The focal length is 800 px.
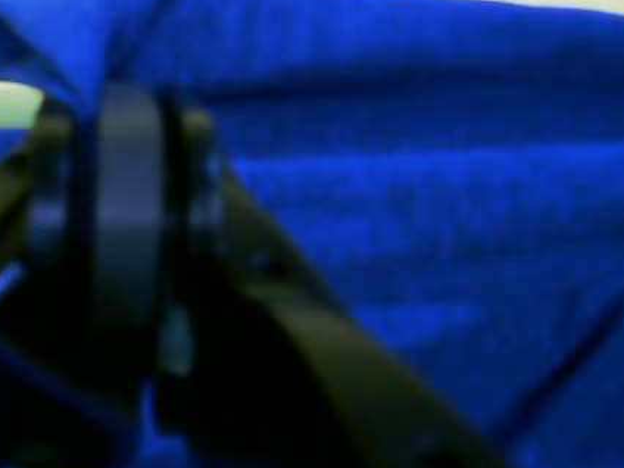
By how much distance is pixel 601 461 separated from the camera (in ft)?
0.84

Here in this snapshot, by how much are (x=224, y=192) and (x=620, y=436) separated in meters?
0.20

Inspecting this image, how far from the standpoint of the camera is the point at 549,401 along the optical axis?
241 mm

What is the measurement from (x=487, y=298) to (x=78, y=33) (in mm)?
127

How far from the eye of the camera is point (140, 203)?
0.300 feet

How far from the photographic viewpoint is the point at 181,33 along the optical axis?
0.16m

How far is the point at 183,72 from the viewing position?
0.16m

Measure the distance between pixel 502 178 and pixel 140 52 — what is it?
0.11m

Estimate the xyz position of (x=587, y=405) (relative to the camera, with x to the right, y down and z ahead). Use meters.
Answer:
(0.073, 0.047, 0.249)

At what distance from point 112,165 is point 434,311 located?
136 millimetres

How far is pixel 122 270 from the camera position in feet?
0.30

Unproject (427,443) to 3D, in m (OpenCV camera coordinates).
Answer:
(0.009, 0.017, 0.070)

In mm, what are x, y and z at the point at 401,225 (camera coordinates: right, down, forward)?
(20, -2, 204)

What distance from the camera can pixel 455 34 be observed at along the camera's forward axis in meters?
0.21

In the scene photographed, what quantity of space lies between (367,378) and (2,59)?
0.11 metres

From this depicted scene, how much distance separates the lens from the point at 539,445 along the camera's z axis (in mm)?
240

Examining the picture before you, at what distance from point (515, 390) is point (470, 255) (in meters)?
0.04

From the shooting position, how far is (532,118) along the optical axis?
0.23 metres
